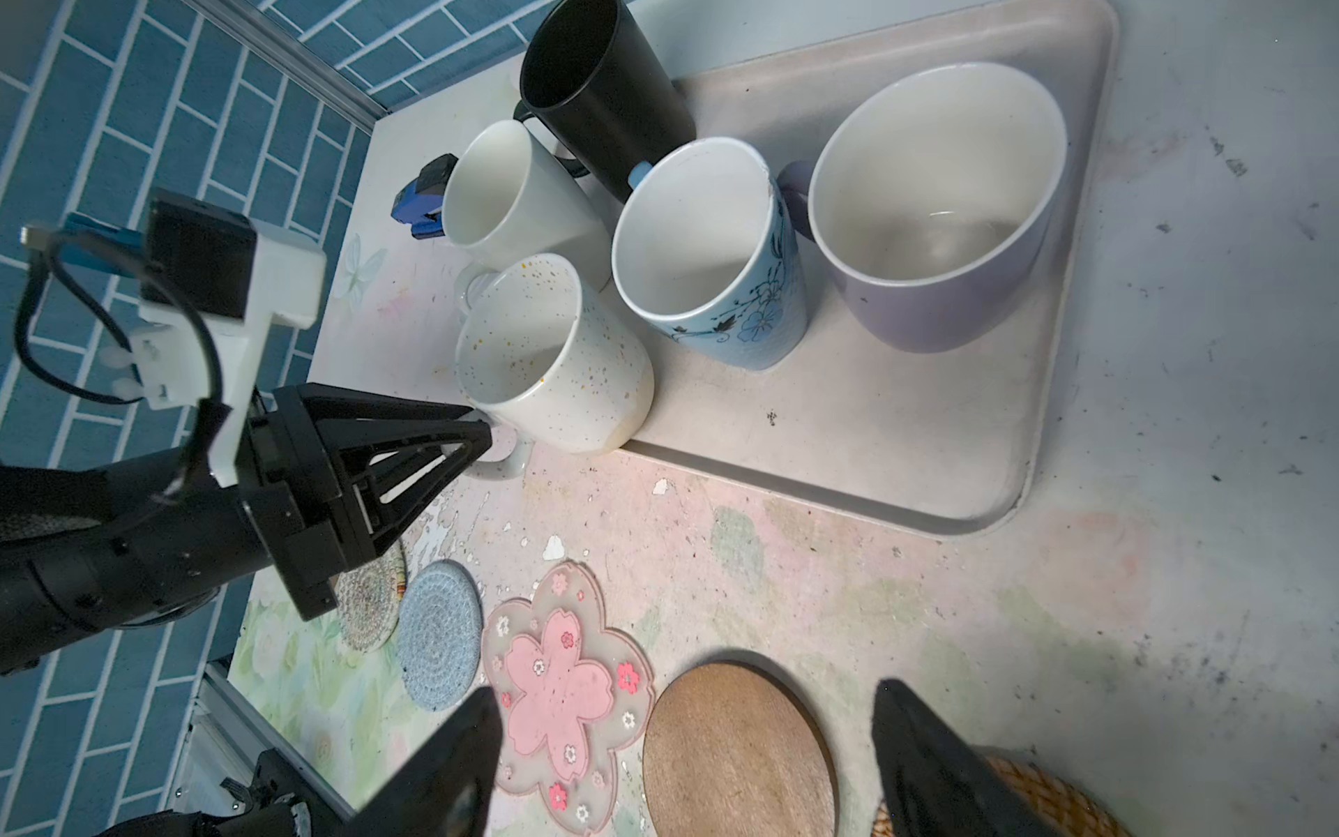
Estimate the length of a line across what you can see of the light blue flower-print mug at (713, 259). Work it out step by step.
Actual size ≈ 8.3 cm
Opposite edges: (619, 289), (793, 235)
Size in the image = √((793 - 619)² + (289 - 235)²) = 182 px
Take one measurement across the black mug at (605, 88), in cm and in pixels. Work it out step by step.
Actual size ≈ 7.9 cm
Opposite edges: (555, 135), (651, 48)
Size in the image = √((651 - 555)² + (135 - 48)²) = 130 px
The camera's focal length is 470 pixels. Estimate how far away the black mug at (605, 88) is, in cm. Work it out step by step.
Depth = focal length · actual size / size in the image = 470 · 7.9 / 130 = 28.6 cm
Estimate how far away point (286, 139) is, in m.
0.622
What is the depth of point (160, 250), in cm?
15.1
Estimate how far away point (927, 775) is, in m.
0.072
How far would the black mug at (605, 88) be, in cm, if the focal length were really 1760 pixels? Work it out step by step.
Depth = focal length · actual size / size in the image = 1760 · 7.9 / 130 = 107.0 cm
